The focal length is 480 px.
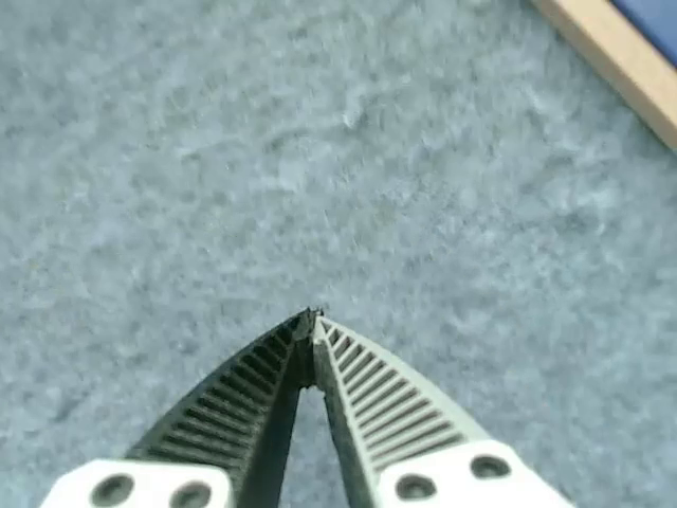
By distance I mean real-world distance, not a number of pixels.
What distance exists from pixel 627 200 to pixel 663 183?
1.0 centimetres

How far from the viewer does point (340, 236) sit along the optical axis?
0.144 m

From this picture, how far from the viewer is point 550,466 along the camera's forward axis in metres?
0.125

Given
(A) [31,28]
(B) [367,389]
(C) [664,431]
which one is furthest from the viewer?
(A) [31,28]

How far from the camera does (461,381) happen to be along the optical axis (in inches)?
5.20

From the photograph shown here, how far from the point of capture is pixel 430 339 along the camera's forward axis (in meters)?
0.135

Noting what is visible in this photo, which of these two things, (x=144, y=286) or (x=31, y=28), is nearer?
(x=144, y=286)

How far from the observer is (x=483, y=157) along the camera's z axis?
0.140 m

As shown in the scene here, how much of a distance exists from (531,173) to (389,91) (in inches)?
1.93

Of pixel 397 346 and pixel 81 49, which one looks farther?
pixel 81 49

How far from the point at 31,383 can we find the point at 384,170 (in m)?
0.133

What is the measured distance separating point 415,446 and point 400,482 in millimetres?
10

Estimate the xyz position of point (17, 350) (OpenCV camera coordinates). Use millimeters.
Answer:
(-106, 32, 158)

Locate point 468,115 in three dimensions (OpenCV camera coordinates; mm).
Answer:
(39, -41, 142)

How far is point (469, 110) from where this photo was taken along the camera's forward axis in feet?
0.467

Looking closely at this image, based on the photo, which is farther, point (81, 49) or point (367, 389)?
point (81, 49)

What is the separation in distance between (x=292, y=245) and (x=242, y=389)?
5.8cm

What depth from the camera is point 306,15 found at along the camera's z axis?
0.157m

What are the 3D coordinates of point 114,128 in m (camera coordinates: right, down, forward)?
(-0.076, -0.043, 0.164)

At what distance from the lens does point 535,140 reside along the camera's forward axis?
137 mm

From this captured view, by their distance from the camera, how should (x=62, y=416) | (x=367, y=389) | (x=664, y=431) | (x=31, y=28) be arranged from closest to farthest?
(x=367, y=389)
(x=664, y=431)
(x=62, y=416)
(x=31, y=28)

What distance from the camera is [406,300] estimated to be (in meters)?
0.138

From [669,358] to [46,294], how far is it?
0.611ft
